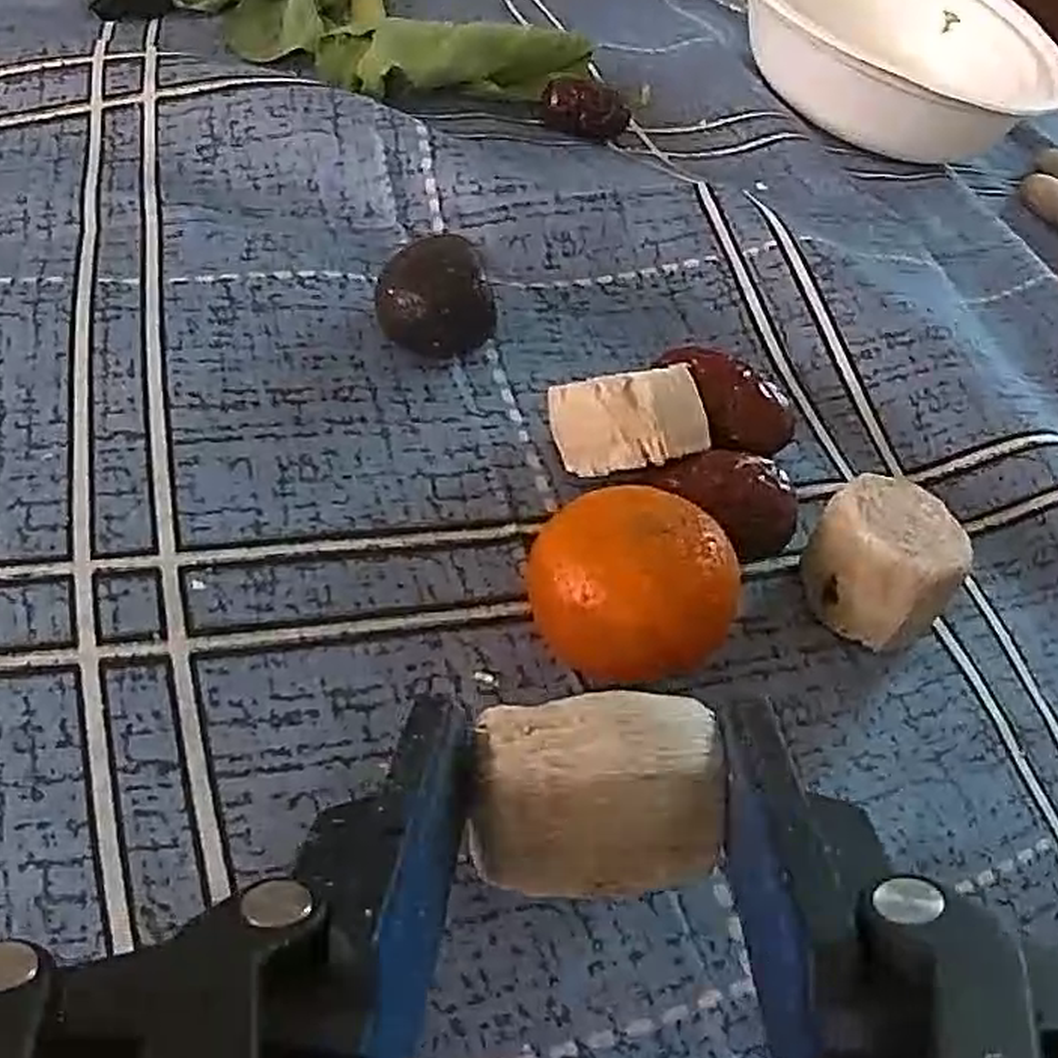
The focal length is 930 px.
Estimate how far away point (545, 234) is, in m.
0.219
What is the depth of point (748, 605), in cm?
16.8
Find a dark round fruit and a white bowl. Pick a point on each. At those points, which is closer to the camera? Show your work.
Dark round fruit: pixel (434, 295), depth ≈ 17.8 cm
White bowl: pixel (905, 35), depth ≈ 36.7 cm
Compare the depths: 17.8 < 36.7
Closer to the camera: dark round fruit
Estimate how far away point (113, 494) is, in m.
0.144
